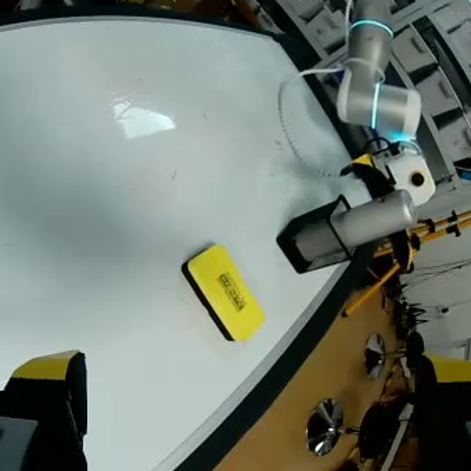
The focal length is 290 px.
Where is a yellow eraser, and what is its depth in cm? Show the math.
Pixel: (211, 273)
Edges: (200, 254), (251, 335)
Size in the image = √((251 − 200)² + (335 − 254)²) = 96 px
True size ≈ 10.9 cm
Depth = focal length × true size / size in the image = 290 × 10.9 / 96 = 32.9 cm
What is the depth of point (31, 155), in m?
0.23
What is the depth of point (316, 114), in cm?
68.5
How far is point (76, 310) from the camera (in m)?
0.23
